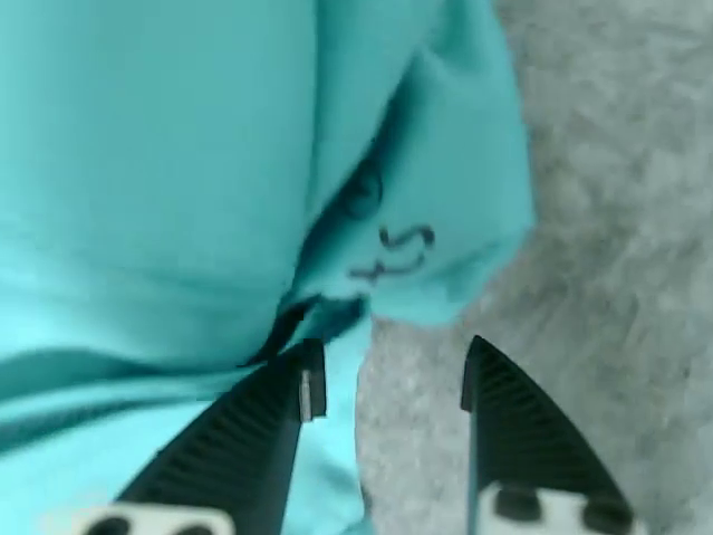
### Estimate how far from the lens the surface at (634,29) is. Give it in mm.
125

### I want to know how far the surface at (142,513) is from the surface at (652,78). Give it in mm.
147

### How far off is the surface at (142,513) from whoever took this picture? Give it in mm.
72

### Estimate the camera's range to the surface at (504,74). Give it in mm.
110

### How far would I have to move to get from the surface at (599,155) to the surface at (153,496) in a straight line? Give it in mm.
132

### At what distance from the camera does the surface at (153,496) appear? Give it in mm.
80

